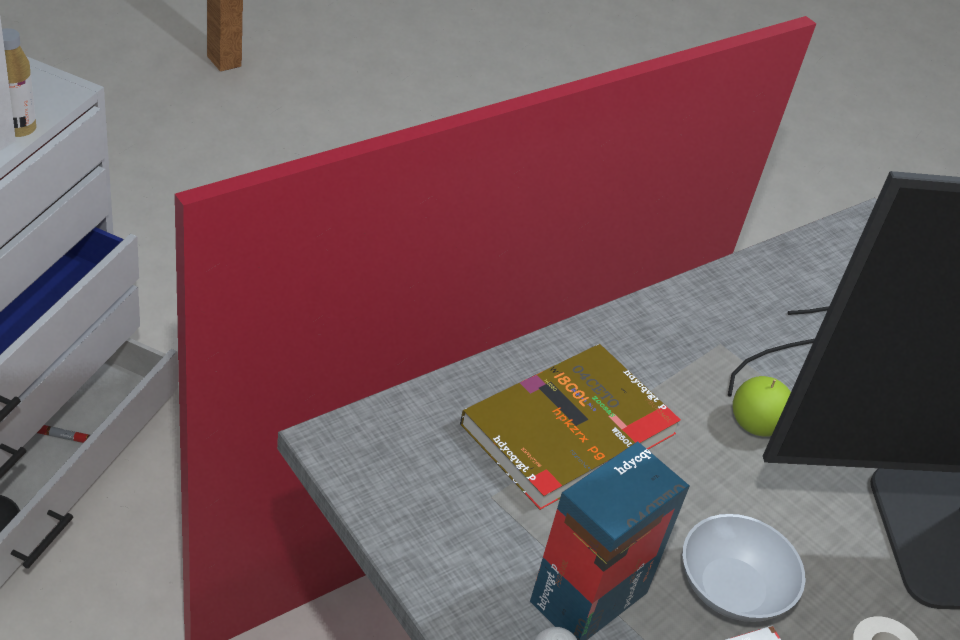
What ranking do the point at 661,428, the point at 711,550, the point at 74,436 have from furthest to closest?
the point at 74,436 > the point at 661,428 > the point at 711,550

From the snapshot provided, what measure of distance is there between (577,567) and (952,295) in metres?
0.381

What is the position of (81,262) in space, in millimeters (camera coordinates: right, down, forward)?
(-622, -90, 2057)

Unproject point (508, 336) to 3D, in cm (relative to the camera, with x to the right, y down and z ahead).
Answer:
(3.9, 2.2, 178.9)

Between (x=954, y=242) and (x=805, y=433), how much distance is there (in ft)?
0.777

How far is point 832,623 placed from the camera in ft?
4.015

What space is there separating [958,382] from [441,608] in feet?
1.625

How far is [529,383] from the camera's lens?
136.0 centimetres

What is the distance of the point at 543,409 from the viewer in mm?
1336

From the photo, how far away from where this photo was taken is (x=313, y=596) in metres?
1.941

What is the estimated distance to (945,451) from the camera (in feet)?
3.984

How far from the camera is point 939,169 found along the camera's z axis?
3.002m

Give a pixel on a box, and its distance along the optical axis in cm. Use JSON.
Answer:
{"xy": [607, 541], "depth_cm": 106.4}

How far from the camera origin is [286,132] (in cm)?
275.5

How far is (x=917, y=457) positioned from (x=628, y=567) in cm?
30.4

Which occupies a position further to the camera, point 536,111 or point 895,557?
point 536,111

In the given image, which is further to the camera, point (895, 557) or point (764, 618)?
point (895, 557)

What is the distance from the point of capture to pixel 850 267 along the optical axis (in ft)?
3.444

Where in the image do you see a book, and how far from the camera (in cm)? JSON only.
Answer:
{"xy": [567, 423], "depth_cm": 132.7}
